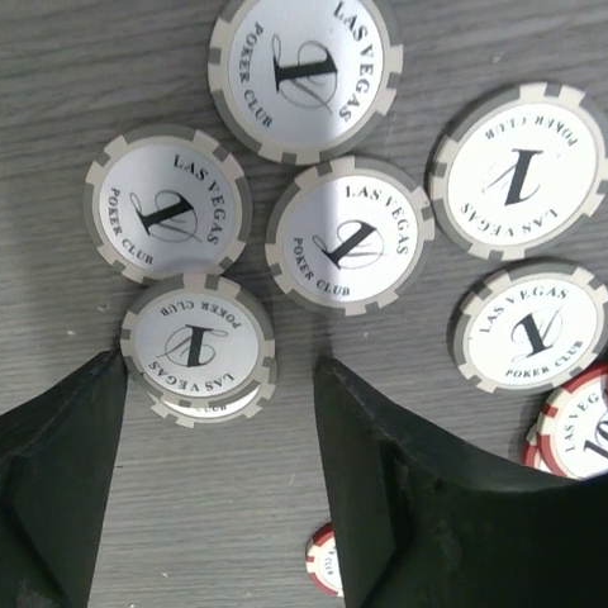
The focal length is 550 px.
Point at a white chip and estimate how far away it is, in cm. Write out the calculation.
Location: (166, 199)
Opposite edges: (85, 214), (248, 190)
Size in pixels = sqrt((248 - 85)^2 + (214 - 190)^2) = 165 px
Actual size ≈ 3.9 cm
Distance = focal length * actual size / size in pixels = 550 * 3.9 / 165 = 13.0 cm
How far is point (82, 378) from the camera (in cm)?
12.0
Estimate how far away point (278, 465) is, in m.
0.168
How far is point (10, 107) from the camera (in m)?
0.121
